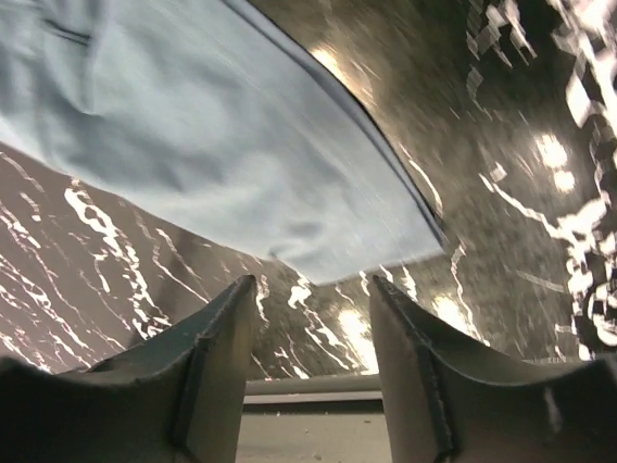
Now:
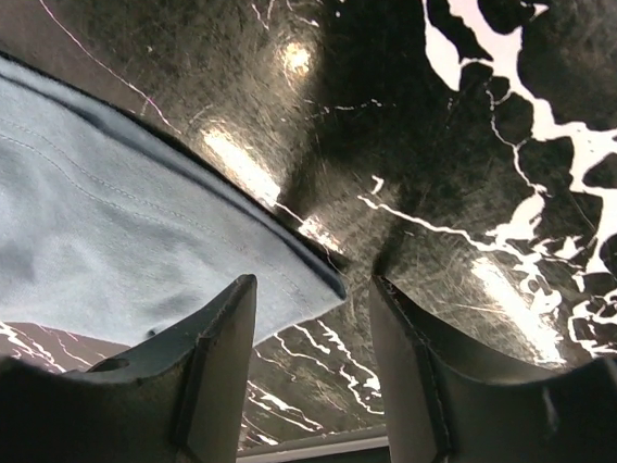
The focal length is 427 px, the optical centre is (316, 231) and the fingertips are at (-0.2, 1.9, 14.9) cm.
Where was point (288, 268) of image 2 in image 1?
[406, 219]
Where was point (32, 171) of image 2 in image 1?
[249, 104]
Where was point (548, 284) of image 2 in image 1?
[586, 268]
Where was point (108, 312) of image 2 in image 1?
[257, 221]
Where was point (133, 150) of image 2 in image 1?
[340, 108]
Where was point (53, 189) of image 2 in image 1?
[267, 120]
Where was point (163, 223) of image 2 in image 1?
[332, 165]
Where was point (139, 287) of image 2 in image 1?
[296, 205]
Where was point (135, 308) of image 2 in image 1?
[283, 221]
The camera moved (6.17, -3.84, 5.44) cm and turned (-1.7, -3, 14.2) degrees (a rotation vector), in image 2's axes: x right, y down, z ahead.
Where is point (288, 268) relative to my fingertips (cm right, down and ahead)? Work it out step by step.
In image 1: (406, 219)
Lens distortion: small
Corrected for the turn = (406, 219) rotated by (1.7, 3, -14.2) degrees = (422, 181)
Disparity in x = 422 - 288 = 134 px
Pixels from centre = 422 - 316 = 106 px
Depth = (focal length · move right - pixels from centre · move ahead) / disparity = (427 · 6.17 - 106 · 5.44) / 134 = (2634.59 - 576.64) / 134 = 2057.95 / 134 = 15.4 cm
Right of the camera = (x - centre x) · depth / focal length = (288 - 316) · 15.4 / 427 = -1.0 cm
Down from the camera = (y - centre y) · depth / focal length = (268 - 231) · 15.4 / 427 = 1.3 cm
From the fingertips = (right, down, depth) - fingertips = (-1.0, 1.3, 15.4) - (-0.2, 1.9, 14.9) = (-0.8, -0.6, 0.5) cm
Between the fingers? maybe
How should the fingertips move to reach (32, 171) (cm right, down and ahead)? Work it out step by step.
In image 1: (249, 104)
Lens distortion: small
Corrected for the turn = (249, 104) rotated by (1.7, 3, -14.2) degrees = (240, 109)
Disparity in x = 240 - 32 = 208 px
Pixels from centre = 240 - 316 = -76 px
Depth = (focal length · move right - pixels from centre · move ahead) / disparity = (427 · 6.17 - (-76) · 5.44) / 208 = (2634.59 - (-413.44)) / 208 = 3048.03 / 208 = 14.7 cm
Right of the camera ≈ -10.0 cm
Down from the camera ≈ -2.1 cm
From the fingertips = (right, down, depth) - fingertips = (-10.0, -2.1, 14.7) - (-0.2, 1.9, 14.9) = (-9.8, -4.0, -0.2) cm
Between the fingers? no
